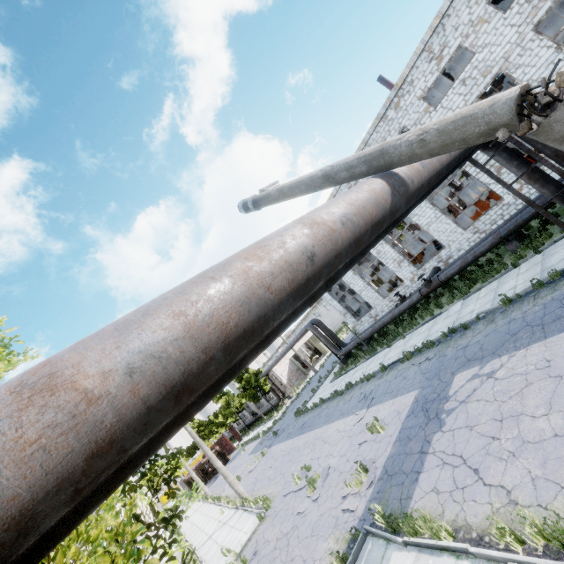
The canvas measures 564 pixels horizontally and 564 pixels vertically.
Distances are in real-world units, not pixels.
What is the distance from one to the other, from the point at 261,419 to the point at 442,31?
5059 centimetres

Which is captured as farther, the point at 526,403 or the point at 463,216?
the point at 463,216

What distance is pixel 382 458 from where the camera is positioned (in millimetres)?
9430

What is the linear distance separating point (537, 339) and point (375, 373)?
1042 centimetres

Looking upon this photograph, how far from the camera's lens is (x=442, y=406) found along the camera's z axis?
8.98 meters

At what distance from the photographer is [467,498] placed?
5789mm

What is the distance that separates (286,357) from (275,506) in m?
32.4

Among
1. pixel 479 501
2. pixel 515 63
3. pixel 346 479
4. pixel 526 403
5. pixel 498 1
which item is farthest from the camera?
pixel 498 1

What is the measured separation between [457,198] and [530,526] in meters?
37.7

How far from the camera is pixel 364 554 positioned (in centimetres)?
684

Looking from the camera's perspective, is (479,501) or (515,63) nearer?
(479,501)

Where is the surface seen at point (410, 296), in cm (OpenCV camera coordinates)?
(925, 105, 2034)

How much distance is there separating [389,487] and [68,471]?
9.47 m

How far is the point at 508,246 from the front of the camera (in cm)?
1437

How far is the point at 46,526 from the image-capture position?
1.05 meters

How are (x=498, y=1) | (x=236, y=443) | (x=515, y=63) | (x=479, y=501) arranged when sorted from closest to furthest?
(x=479, y=501)
(x=515, y=63)
(x=498, y=1)
(x=236, y=443)

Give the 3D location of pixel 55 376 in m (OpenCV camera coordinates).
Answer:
(-0.90, 0.38, 1.12)

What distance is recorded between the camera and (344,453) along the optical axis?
39.9 feet

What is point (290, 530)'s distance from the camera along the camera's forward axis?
10688mm

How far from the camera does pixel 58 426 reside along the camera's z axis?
3.37ft

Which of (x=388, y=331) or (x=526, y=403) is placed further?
(x=388, y=331)

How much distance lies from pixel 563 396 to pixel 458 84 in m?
17.4

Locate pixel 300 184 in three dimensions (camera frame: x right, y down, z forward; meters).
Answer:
(0.26, -1.42, 4.11)
